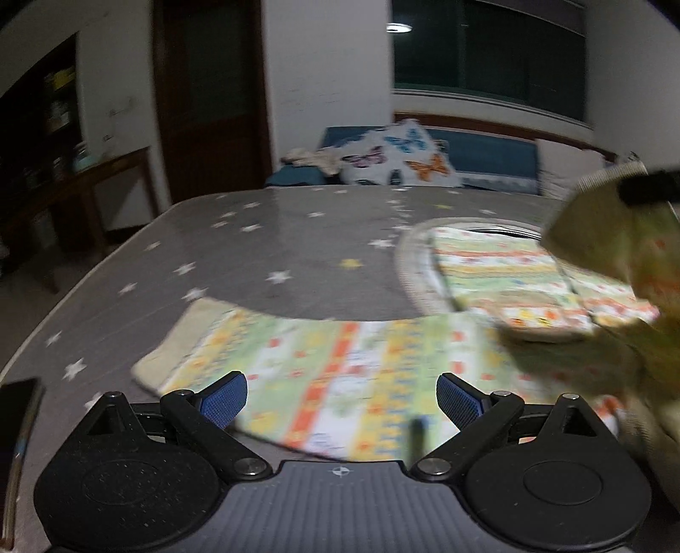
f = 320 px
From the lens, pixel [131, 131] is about 173 centimeters away.
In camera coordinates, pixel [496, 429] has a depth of 7 centimeters.
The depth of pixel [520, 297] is 26 centimeters.
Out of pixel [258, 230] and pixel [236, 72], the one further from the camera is pixel [236, 72].
